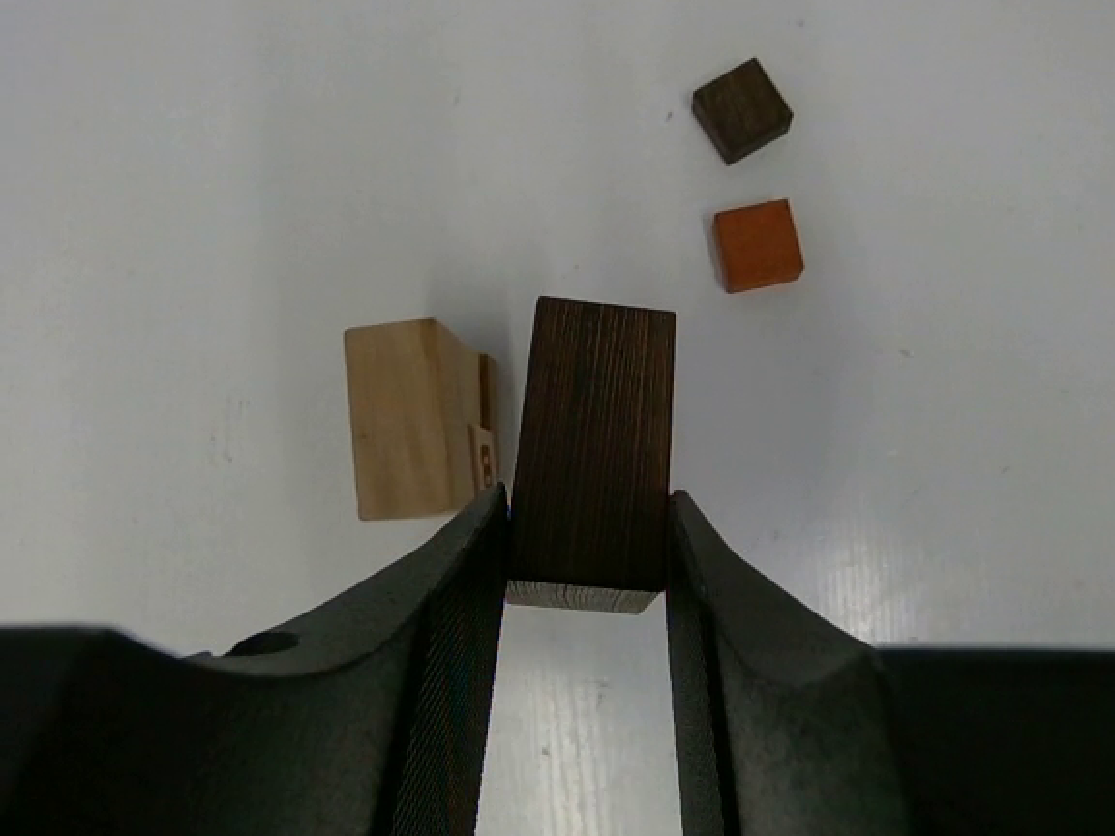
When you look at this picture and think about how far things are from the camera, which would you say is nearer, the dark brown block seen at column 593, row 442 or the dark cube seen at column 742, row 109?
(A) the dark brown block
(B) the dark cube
A
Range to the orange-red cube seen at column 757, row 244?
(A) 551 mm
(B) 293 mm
B
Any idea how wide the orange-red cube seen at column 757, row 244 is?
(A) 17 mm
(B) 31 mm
B
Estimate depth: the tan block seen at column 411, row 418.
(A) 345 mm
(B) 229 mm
B
